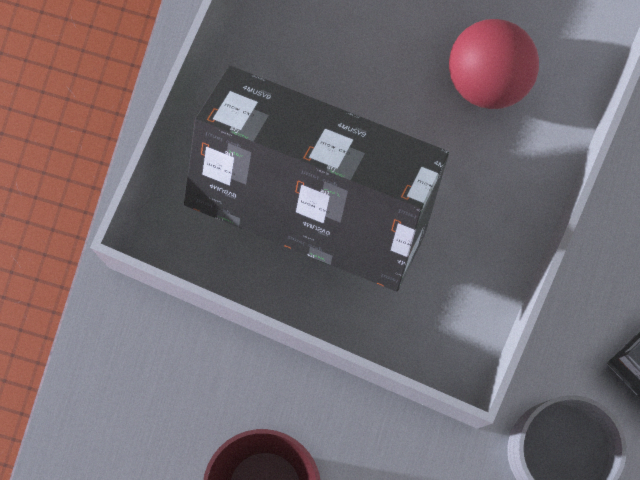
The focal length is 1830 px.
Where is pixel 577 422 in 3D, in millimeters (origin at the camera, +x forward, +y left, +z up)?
(1357, -191, -135)

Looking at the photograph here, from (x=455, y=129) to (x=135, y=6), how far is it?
0.73 metres

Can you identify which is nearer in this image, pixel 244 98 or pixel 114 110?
pixel 244 98

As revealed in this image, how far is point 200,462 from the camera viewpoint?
1.36 m

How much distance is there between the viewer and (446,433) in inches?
53.53

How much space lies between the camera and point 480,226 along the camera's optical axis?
137.7cm

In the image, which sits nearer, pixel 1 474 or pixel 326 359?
pixel 326 359

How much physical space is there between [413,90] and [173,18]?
0.19 metres

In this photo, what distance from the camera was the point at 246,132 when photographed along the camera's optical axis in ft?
4.04

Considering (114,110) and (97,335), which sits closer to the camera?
(97,335)

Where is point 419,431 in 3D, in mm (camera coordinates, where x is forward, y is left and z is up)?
(1360, -74, -142)

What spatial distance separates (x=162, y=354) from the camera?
4.484ft

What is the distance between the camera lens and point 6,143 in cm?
200.8

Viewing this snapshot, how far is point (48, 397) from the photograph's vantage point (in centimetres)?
136.2

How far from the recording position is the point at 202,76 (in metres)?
1.39

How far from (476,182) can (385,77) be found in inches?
4.17

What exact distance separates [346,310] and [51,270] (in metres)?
0.69

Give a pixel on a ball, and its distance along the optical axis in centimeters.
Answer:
[494,64], 132.7 centimeters
